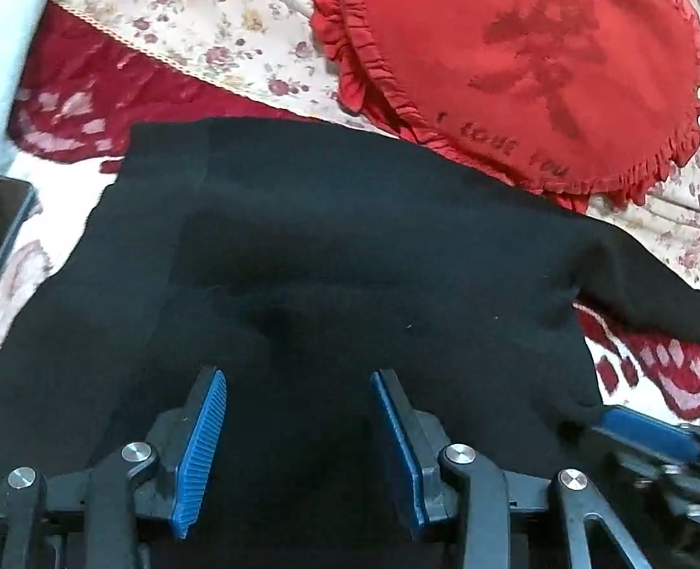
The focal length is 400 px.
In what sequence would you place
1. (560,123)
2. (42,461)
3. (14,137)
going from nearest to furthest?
(42,461)
(14,137)
(560,123)

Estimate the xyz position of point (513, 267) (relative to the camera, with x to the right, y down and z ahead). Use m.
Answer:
(0.087, -0.009, 0.197)

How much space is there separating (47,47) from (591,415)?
454mm

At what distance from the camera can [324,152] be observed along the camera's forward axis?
0.217 metres

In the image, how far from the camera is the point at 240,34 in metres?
0.355

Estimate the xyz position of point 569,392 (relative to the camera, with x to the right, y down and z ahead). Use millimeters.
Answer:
(114, 54, 176)

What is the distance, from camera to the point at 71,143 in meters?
0.220

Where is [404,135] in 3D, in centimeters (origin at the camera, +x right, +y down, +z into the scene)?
(5.4, -14.0, 35.6)

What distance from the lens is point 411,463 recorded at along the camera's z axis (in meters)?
0.080

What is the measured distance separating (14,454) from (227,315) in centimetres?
10.9

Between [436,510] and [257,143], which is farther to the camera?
[257,143]

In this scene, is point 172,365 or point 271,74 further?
point 271,74

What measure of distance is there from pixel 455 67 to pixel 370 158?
137 mm

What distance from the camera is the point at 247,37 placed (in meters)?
0.357

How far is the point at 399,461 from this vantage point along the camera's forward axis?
87 millimetres

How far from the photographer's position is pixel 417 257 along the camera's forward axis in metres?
0.185

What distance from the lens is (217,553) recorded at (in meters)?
0.107

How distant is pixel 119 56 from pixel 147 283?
245mm

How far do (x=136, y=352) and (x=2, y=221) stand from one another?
0.447ft

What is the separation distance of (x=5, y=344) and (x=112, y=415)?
0.069m

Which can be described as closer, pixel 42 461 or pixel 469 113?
pixel 42 461

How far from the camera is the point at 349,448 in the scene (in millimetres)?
134

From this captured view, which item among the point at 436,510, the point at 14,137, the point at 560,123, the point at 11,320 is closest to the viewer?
the point at 436,510
